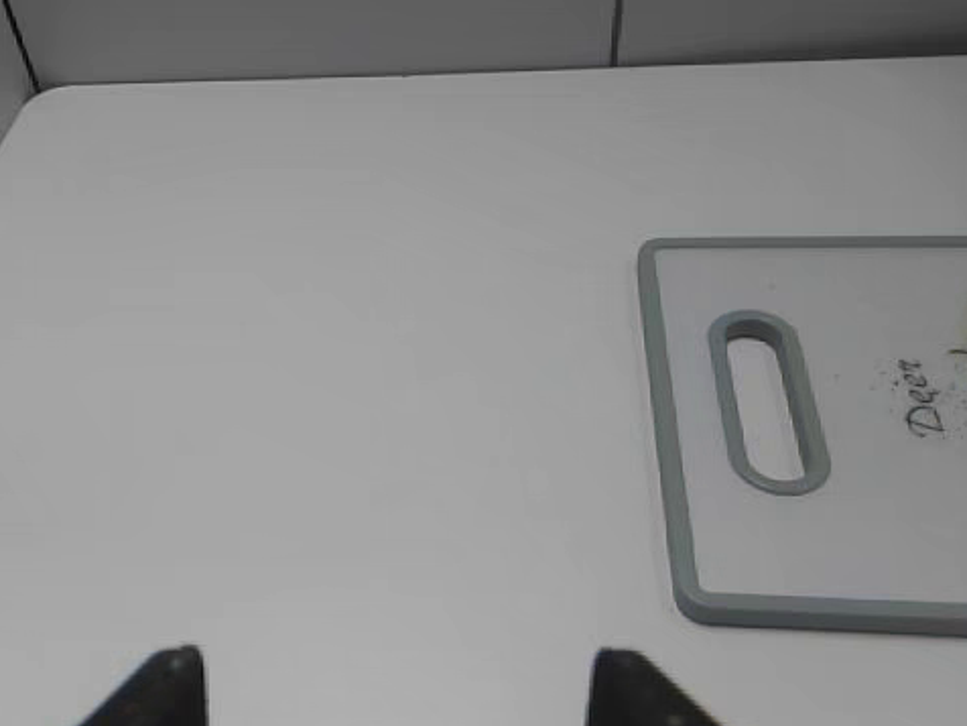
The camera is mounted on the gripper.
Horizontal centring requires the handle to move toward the left.
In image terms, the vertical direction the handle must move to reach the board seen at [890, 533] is down.
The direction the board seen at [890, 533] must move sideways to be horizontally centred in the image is left.
